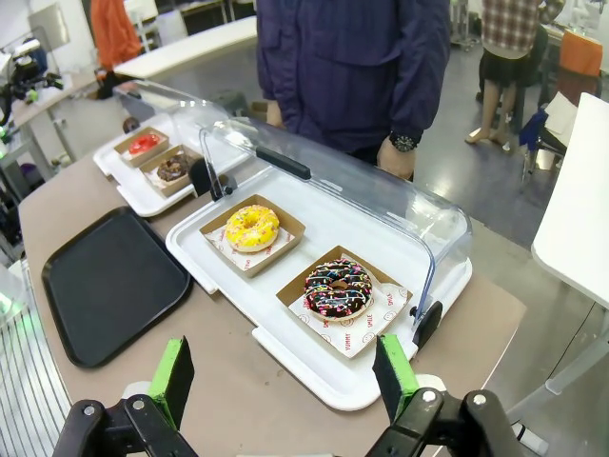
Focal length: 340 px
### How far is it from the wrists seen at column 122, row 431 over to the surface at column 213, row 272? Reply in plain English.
approx 0.478 m

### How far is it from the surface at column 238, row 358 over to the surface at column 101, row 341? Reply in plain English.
approx 0.241 m

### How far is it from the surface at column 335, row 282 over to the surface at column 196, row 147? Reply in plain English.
approx 0.543 m

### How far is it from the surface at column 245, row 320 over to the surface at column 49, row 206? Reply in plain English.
approx 0.709 m

